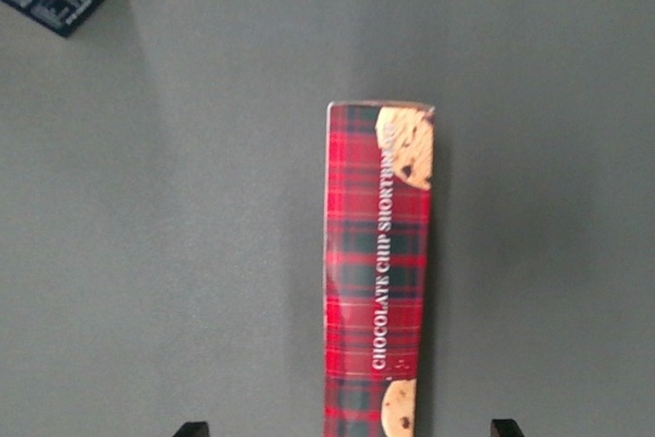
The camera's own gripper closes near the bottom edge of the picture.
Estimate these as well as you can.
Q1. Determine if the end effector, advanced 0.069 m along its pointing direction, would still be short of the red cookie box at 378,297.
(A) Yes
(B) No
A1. (B)

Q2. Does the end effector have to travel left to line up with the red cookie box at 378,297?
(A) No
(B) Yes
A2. (A)

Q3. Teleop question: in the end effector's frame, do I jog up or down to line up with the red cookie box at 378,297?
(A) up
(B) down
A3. (A)

